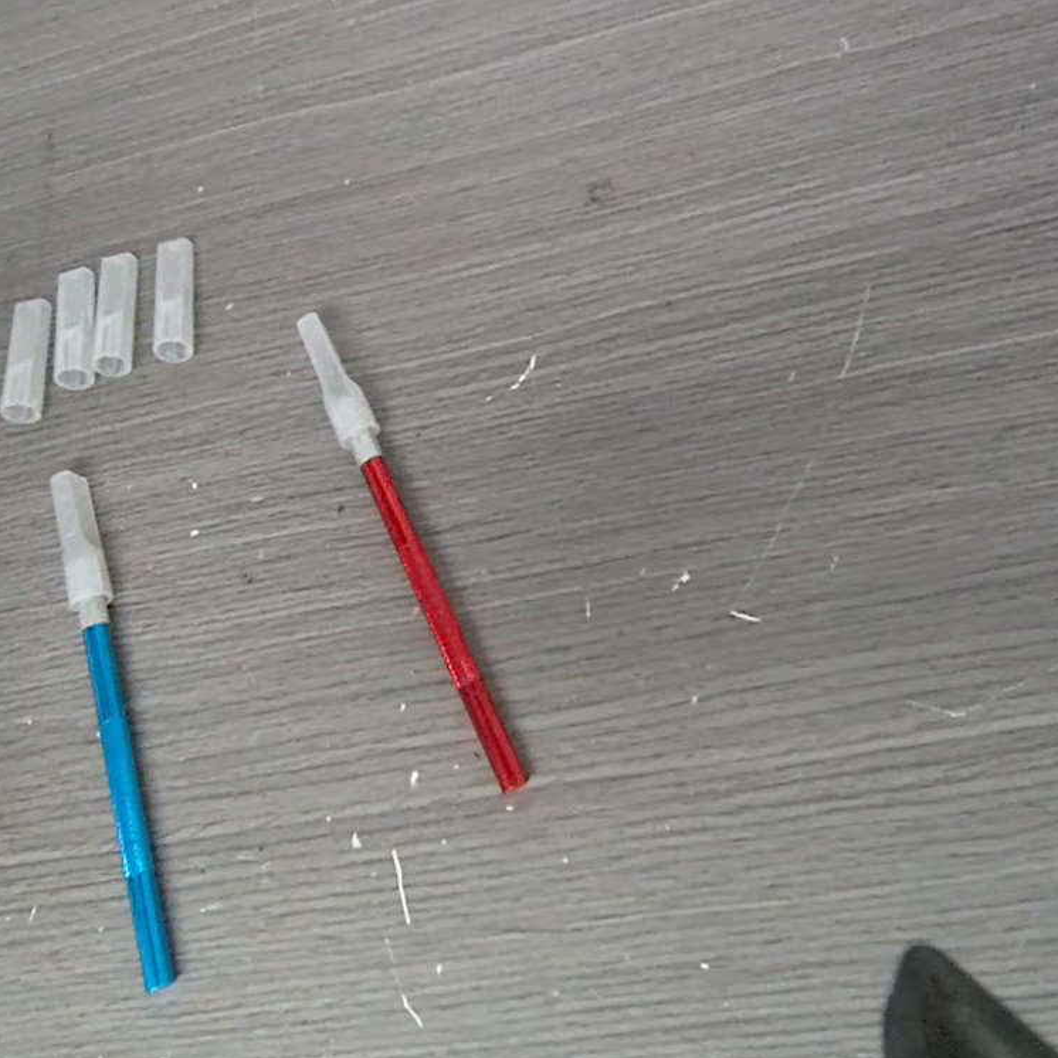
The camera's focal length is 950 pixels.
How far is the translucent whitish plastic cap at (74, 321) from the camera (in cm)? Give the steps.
Physical size ≈ 4.3 cm
Opposite edges: (73, 389), (75, 268)
Size in pixels = sqrt((75 - 73)^2 + (389 - 268)^2) = 121 px
Depth = focal length * physical size / size in pixels = 950 * 4.3 / 121 = 33.8 cm
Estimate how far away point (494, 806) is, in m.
0.249
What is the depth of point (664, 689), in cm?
24.9
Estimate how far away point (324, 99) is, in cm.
34.2
